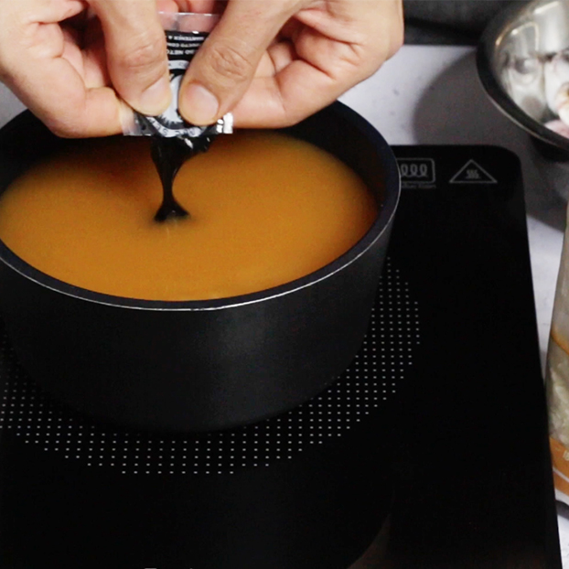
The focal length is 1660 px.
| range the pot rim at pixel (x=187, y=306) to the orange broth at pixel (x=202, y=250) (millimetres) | 79 |
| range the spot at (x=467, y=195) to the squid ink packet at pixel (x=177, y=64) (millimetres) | 192 |
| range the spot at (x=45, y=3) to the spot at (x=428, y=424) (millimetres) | 247 |
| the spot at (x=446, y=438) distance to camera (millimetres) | 728 |
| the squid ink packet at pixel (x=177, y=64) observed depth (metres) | 0.721 |
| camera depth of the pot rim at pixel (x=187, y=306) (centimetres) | 63.8 |
